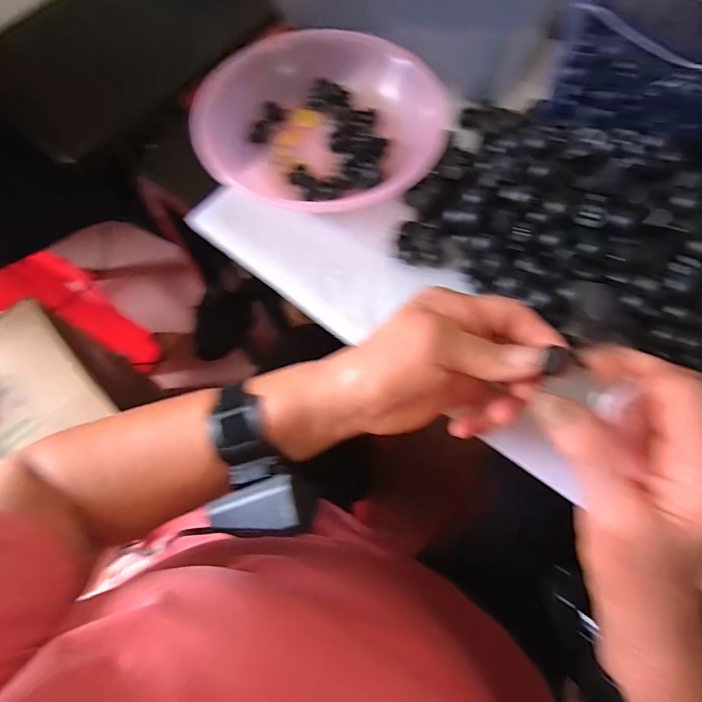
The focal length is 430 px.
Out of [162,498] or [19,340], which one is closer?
[162,498]

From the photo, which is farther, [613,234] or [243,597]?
[613,234]

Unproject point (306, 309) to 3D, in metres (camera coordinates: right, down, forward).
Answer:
(-0.034, -0.032, 0.324)

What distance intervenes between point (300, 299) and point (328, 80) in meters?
0.209

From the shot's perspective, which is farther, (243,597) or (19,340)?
(19,340)

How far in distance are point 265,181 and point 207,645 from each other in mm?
310

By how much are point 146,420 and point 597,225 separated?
0.326 metres

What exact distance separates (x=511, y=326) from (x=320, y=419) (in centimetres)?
12.5

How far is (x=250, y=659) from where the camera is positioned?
0.633 ft

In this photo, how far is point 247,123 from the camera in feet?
1.192

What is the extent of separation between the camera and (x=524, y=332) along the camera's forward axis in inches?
9.62

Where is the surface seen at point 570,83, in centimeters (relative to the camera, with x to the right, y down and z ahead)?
(15.8, -19.2, 30.6)

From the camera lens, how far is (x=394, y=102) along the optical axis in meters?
0.349

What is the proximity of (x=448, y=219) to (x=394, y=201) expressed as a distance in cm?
4.3

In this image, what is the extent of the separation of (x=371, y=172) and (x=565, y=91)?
0.492 feet

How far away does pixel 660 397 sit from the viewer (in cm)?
19.7

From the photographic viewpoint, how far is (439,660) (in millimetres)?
280

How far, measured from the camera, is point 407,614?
12.31 inches

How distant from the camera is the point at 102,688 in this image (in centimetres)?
16.3

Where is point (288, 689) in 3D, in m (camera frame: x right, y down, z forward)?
(-0.028, 0.150, 0.189)

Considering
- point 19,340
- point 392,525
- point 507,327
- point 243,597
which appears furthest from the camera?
point 392,525

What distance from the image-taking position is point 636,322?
0.279m

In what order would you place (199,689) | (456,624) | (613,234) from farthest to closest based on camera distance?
(456,624), (613,234), (199,689)
